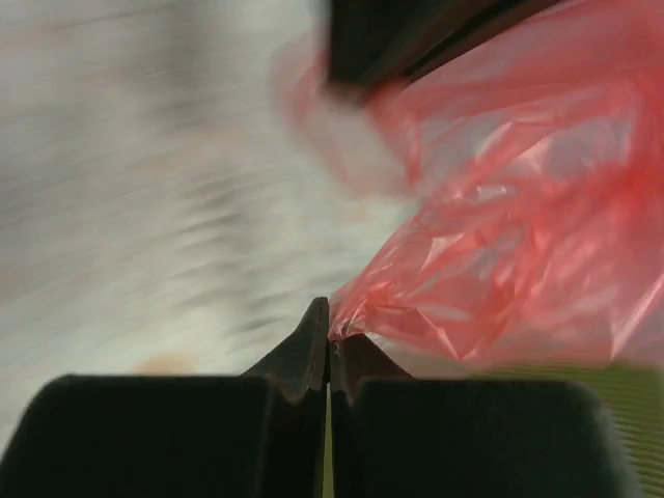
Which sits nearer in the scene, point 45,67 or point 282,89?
point 45,67

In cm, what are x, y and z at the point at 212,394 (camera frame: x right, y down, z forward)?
(-1.0, 1.1, 3.3)

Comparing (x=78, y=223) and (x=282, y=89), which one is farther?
(x=282, y=89)

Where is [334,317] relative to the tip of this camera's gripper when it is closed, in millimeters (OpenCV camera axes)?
(2, 0, -29)

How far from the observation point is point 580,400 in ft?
0.108

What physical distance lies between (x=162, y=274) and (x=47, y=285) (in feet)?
0.223

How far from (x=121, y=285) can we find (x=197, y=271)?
2.23 inches

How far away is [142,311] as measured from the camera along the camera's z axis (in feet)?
0.838

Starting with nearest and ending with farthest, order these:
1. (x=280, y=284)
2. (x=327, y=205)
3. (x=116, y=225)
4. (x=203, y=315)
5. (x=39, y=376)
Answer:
1. (x=39, y=376)
2. (x=116, y=225)
3. (x=203, y=315)
4. (x=280, y=284)
5. (x=327, y=205)

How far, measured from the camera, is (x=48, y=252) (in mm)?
210

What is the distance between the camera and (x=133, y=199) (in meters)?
0.250

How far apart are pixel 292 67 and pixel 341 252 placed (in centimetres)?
19.5

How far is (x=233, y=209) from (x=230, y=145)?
0.049 metres

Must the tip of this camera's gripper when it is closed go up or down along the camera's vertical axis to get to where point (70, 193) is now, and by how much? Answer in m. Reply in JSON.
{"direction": "up", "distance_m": 0.052}

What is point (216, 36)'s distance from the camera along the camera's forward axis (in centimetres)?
30.6

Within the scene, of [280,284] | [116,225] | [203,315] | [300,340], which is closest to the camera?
[300,340]

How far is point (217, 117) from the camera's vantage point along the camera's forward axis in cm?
30.7

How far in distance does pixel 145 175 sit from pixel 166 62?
80 millimetres

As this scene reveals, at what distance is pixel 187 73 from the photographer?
0.933 feet

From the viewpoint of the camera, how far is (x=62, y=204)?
21.6 centimetres

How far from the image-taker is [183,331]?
281 millimetres

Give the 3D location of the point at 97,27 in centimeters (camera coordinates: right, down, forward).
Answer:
(-13.5, -13.0, 23.2)

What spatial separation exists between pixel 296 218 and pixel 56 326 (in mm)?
219

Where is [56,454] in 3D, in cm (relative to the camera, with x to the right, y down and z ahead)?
(-2.1, 1.5, 3.0)

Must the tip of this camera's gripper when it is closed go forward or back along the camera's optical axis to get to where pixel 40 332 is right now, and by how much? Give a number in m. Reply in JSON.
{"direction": "forward", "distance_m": 0.058}

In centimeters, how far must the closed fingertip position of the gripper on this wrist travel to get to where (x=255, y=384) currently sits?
11.5

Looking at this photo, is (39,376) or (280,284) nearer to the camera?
(39,376)
